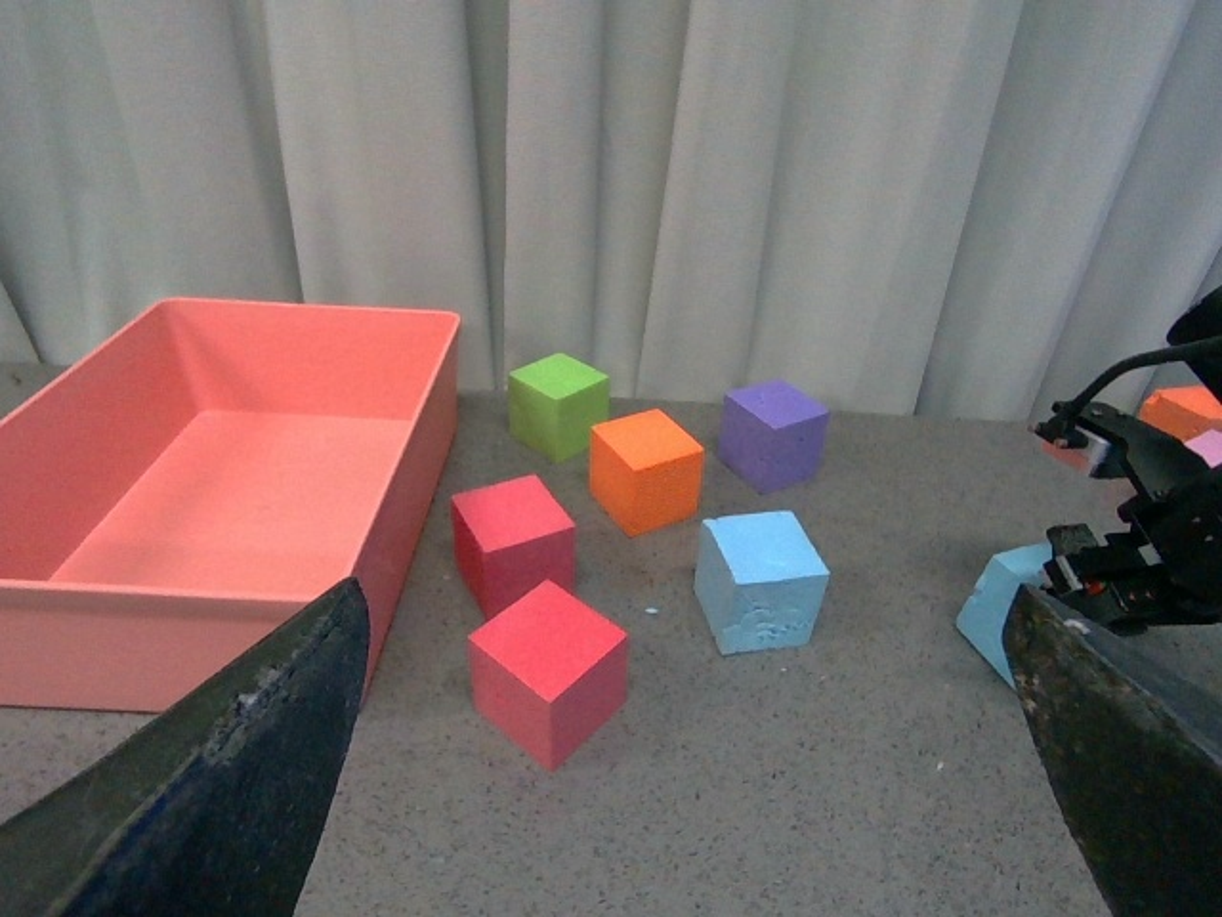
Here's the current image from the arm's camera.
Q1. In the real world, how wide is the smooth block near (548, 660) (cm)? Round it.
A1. About 8 cm

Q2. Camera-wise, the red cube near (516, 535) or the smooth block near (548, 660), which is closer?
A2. The smooth block

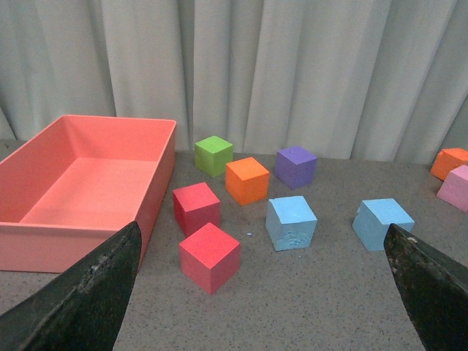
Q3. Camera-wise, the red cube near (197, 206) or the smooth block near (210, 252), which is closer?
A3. The smooth block

